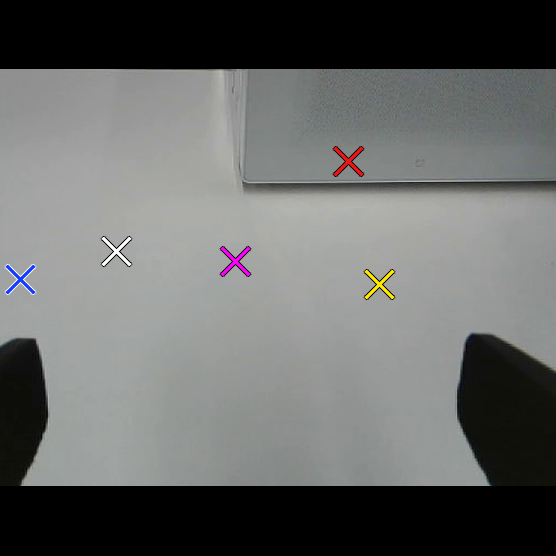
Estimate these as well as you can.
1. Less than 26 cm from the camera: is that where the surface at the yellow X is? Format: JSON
{"answer": false}
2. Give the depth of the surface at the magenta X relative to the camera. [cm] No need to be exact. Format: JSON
{"answer_cm": 44}
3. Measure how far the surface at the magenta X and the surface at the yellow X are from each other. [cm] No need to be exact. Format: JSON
{"answer_cm": 12}
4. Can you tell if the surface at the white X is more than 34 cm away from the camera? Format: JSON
{"answer": true}
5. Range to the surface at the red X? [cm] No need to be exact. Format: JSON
{"answer_cm": 47}
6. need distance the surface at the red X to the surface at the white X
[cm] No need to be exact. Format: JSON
{"answer_cm": 21}
